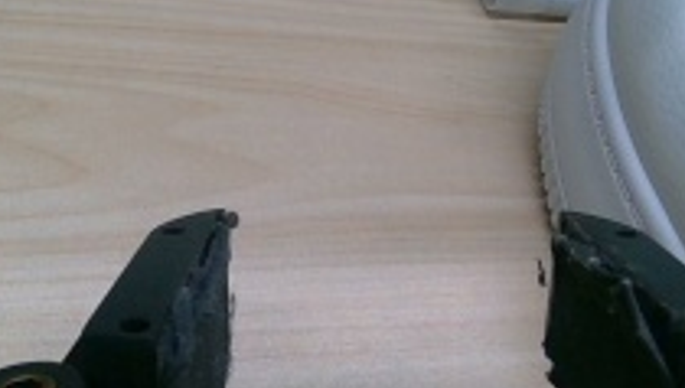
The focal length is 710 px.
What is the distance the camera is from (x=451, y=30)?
21.9cm

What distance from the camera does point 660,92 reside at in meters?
0.144

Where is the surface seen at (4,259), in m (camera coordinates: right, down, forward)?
(-0.066, 0.013, 0.137)

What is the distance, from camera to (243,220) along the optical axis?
155 mm

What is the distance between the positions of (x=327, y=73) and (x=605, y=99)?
2.86 inches

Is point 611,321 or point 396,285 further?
point 396,285

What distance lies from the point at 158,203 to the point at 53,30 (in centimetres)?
6.5

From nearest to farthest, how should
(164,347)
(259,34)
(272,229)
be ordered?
(164,347), (272,229), (259,34)

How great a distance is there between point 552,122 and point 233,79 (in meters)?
0.081

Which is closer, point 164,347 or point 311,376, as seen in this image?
point 164,347

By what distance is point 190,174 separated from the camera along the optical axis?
0.161m

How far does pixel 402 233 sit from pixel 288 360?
0.043 metres

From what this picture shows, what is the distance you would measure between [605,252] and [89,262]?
9.8 centimetres

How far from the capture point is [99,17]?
7.57 inches

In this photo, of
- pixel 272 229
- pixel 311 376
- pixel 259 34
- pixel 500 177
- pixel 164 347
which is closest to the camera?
pixel 164 347

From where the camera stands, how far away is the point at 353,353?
0.451 ft

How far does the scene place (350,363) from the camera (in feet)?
0.446

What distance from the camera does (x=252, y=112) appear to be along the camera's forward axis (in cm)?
17.8

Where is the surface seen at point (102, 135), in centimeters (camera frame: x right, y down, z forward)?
(-5.6, -1.3, 16.4)

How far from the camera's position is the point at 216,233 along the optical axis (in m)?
0.095

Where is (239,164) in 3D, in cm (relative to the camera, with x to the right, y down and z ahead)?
(-2.4, -0.7, 16.6)

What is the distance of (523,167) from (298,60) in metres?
0.067
